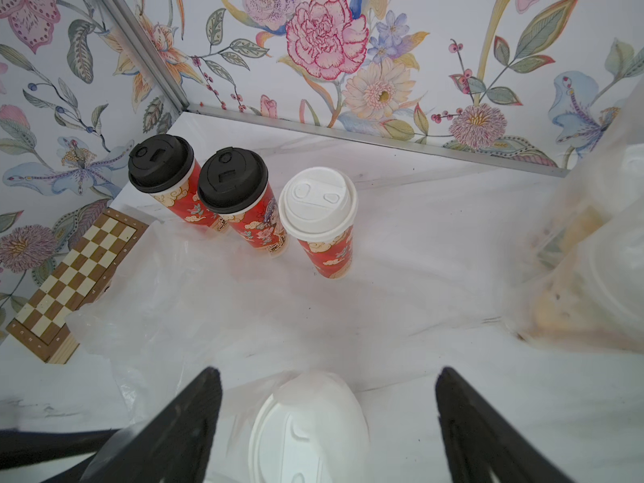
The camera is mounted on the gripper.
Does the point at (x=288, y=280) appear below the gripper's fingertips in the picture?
No.
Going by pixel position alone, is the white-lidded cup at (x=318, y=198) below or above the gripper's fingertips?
Above.
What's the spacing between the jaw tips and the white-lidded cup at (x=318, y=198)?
About 21.1 centimetres.
